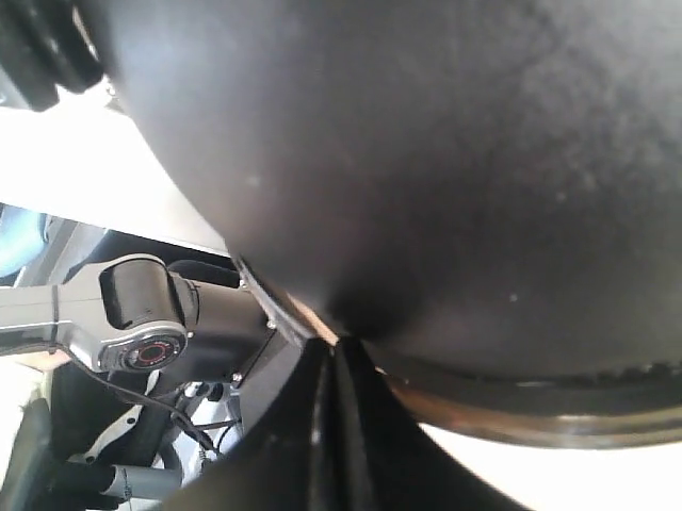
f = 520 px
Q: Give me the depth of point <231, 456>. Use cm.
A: 7.1 centimeters
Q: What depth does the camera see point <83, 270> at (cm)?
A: 44.4 centimeters
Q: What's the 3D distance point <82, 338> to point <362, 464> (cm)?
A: 40.4 centimeters
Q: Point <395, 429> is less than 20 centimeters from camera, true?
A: yes
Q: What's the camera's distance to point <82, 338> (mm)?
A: 415 millimeters
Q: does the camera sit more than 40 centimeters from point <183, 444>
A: yes
